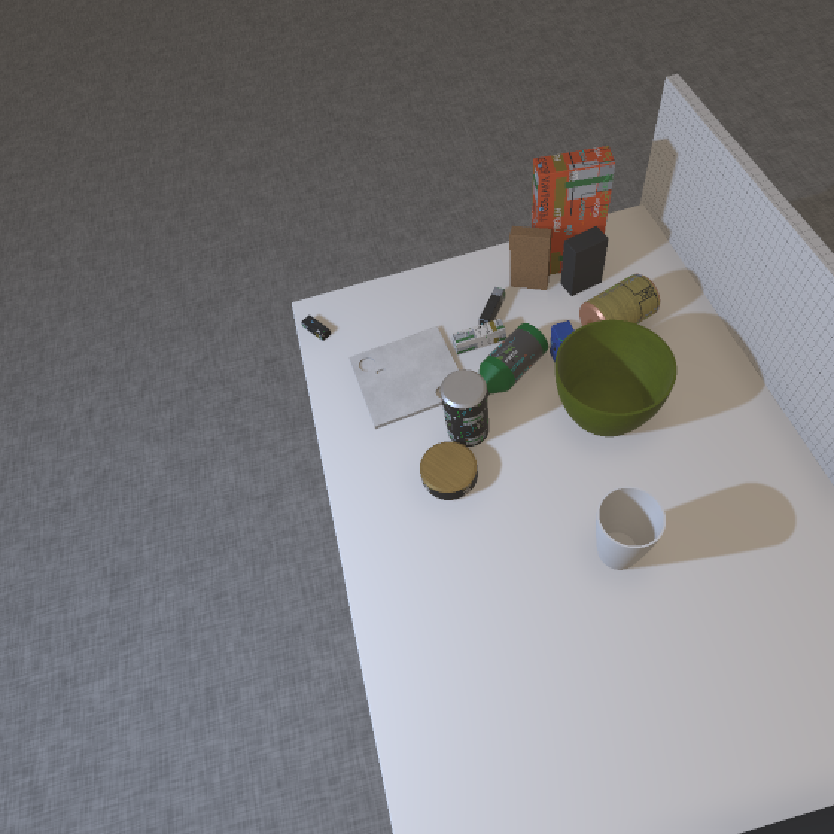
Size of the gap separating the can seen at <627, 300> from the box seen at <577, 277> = 47 mm
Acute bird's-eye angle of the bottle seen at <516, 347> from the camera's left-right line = 46°
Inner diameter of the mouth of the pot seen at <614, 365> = 160 mm
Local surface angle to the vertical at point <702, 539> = 90°
